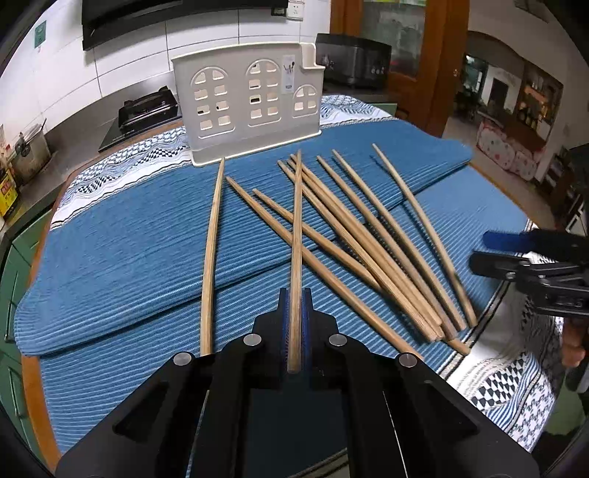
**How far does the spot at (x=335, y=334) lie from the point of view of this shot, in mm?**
82 millimeters.

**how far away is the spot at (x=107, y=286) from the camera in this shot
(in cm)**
13.7 centimeters.

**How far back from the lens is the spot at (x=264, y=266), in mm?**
164 millimeters.

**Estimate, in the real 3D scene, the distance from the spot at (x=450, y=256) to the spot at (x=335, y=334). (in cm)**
16.7 centimeters.

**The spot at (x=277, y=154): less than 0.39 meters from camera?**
Yes.

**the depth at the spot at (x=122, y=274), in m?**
0.147 meters.

